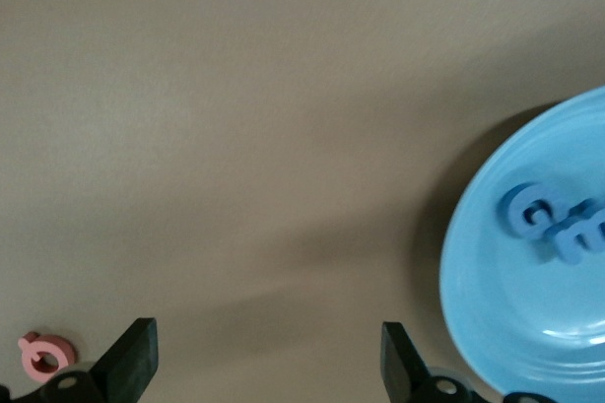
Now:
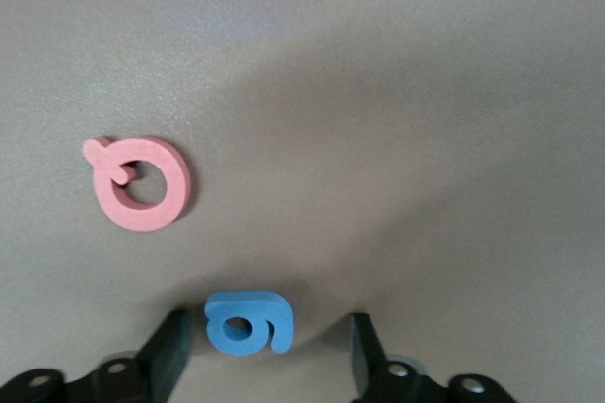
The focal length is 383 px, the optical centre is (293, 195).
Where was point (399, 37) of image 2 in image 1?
[182, 315]
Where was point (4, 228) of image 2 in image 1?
out of view
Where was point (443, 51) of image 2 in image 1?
[204, 324]
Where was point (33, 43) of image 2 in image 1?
[1, 288]
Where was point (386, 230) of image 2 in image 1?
[174, 398]
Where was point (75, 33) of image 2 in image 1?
[23, 287]
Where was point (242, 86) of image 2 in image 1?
[103, 323]
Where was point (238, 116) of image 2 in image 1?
[101, 335]
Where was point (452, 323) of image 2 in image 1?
out of view
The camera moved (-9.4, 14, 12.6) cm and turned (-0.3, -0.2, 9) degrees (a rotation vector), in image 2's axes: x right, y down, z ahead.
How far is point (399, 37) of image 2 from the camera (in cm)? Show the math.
Match in image 1: (182, 315)
Lens distortion: small
Corrected for the turn = (182, 315) rotated by (0.3, 0.2, -9) degrees = (204, 328)
Parallax in y = 328 − 37 = 291 px
Pixels from centre = 328 − 195 = 133 px
Depth = (focal length × move down − pixels from centre × move ahead) / parallax = (383 × 14 − 133 × 12.6) / 291 = (5362 − 1675.8) / 291 = 3686.2 / 291 = 12.7 cm
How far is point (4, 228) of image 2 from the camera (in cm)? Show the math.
Match in image 1: out of view, so can't triangulate
Estimated depth ≈ 14.1 cm
